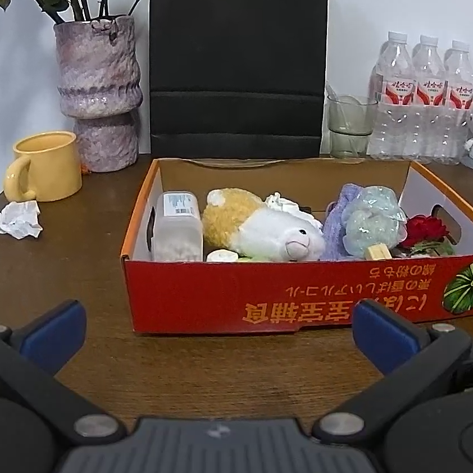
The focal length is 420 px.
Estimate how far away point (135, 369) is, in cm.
29.5
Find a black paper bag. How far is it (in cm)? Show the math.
Position in the image: (236, 57)
Edges: (147, 53), (326, 58)
Size in pixels = sqrt((326 - 147)**2 + (58 - 53)**2) = 179 px
Actual size ~ 25.3 cm
Depth = focal length * actual size / size in pixels = 420 * 25.3 / 179 = 59.4 cm
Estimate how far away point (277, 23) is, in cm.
54.4
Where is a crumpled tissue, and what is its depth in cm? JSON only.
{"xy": [3, 219], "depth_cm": 47.6}
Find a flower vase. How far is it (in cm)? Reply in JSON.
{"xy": [99, 93], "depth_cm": 58.2}
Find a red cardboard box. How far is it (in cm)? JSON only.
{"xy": [312, 299], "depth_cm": 30.4}
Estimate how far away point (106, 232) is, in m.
0.48
